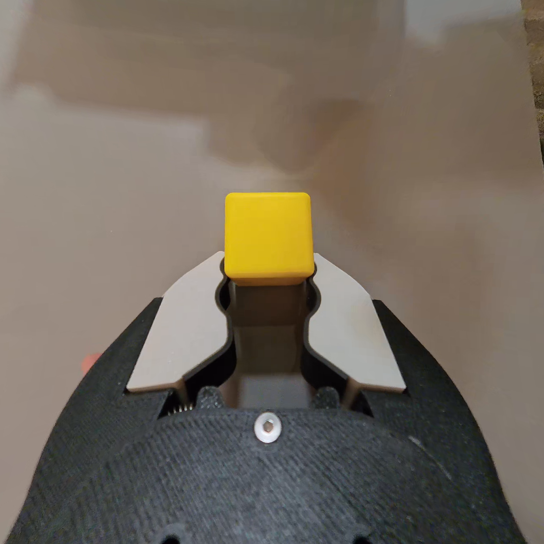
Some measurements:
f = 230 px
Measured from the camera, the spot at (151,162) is 155 mm away.
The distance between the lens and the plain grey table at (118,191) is 151 mm.
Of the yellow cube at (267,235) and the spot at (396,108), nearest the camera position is the yellow cube at (267,235).
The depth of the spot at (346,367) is 66 mm.
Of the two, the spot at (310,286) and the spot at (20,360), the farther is the spot at (20,360).
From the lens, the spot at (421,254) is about 151 mm away.
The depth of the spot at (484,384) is 138 mm.
